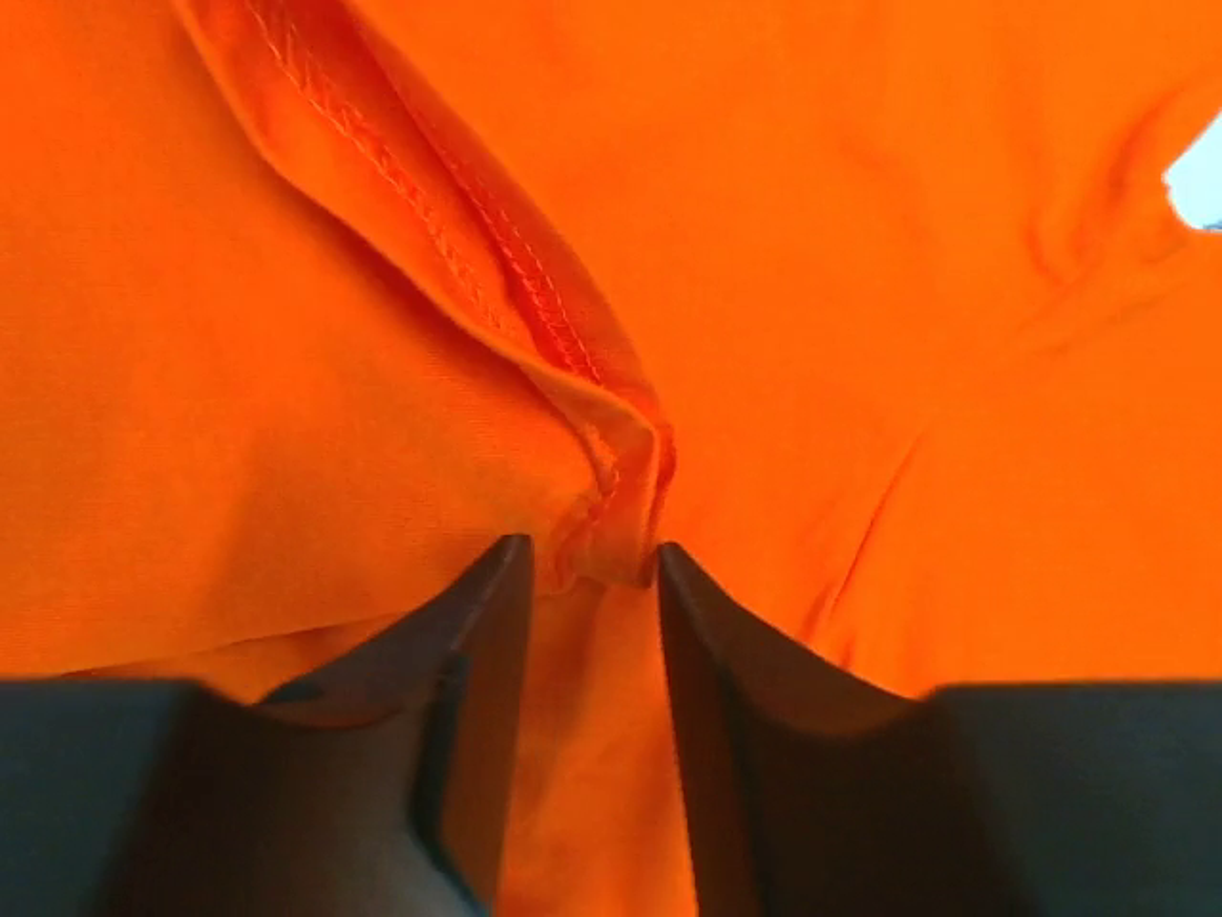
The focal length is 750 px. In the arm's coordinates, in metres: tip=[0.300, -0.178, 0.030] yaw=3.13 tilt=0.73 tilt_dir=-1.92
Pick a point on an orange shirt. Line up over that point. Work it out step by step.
Orange shirt: pixel (379, 281)
Going straight down, the gripper lands at: (588, 555)
Offset right in the image ≈ -0.038 m
Offset up in the image ≈ 0.053 m
Image right, in the arm's axes = (cos(yaw), sin(yaw)) = (cos(3.13), sin(3.13)) = (-1.000, 0.012)
Image up, in the arm's axes = (-sin(yaw), cos(yaw)) = (-0.012, -1.000)
Move = offset right × image right + offset up × image up = -0.038 × (-1.000, 0.012) + 0.053 × (-0.012, -1.000) = (0.037, -0.053) m
Target = tip + move = (0.300, -0.178) + (0.037, -0.053) = (0.337, -0.231) m
Length of the move = √(0.037² + (-0.053)²) = 0.065 m
Already lined up (within 0.02 m)? 0.065 ≥ 0.02, so no
